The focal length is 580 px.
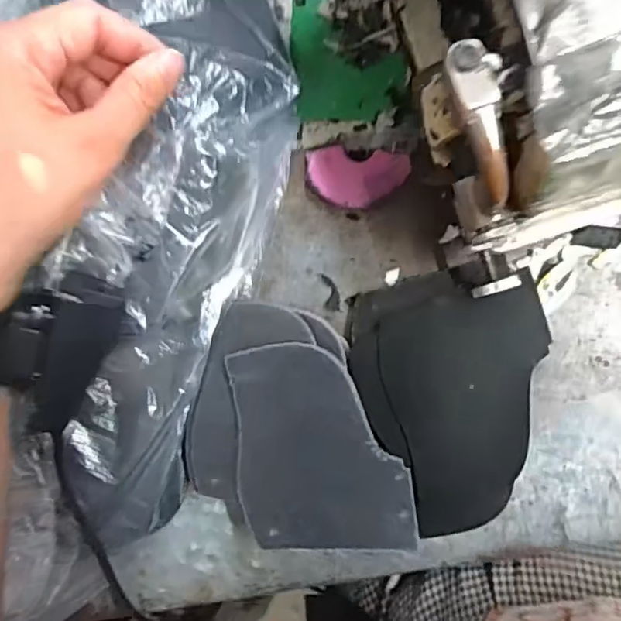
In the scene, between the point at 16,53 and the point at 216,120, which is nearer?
the point at 16,53

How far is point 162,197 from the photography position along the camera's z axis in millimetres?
265

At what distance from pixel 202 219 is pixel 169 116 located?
0.057m

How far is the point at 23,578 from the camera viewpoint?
13.20 inches

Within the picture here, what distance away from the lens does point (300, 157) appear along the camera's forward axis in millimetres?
340

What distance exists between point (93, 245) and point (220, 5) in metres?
0.139

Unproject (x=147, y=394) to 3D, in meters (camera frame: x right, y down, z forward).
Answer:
(-0.087, 0.045, 0.310)

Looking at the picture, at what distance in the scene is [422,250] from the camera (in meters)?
0.336

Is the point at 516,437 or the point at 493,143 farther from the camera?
the point at 516,437

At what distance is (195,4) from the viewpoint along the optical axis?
28.9 centimetres

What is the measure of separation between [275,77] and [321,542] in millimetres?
258

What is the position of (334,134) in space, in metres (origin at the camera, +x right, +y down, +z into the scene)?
(0.014, -0.105, 0.344)

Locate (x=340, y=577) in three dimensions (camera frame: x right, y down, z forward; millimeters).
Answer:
(18, 157, 341)

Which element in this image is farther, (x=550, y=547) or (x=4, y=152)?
(x=550, y=547)

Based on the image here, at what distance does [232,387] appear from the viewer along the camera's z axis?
0.320 metres

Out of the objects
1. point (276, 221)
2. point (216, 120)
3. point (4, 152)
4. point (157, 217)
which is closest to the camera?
point (4, 152)

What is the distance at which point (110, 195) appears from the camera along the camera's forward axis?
266 millimetres

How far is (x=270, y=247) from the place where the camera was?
0.339 metres

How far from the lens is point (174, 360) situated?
0.310 meters

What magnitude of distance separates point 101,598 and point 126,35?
0.318 metres

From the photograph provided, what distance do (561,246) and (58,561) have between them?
333mm

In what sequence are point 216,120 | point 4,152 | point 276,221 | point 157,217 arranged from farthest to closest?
point 276,221 → point 216,120 → point 157,217 → point 4,152
